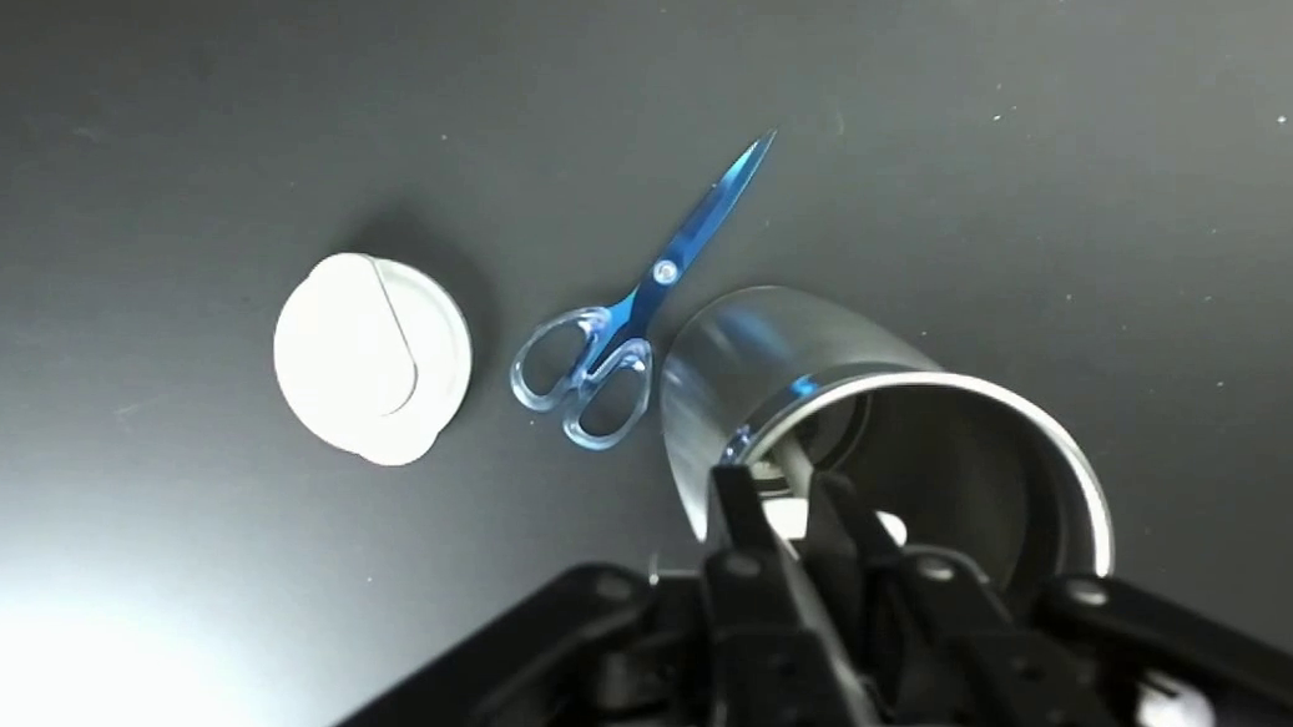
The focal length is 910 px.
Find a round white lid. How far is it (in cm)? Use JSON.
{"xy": [370, 334], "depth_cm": 40.3}
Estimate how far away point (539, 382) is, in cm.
42.0
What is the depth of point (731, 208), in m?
0.403
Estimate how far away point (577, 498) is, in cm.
43.4
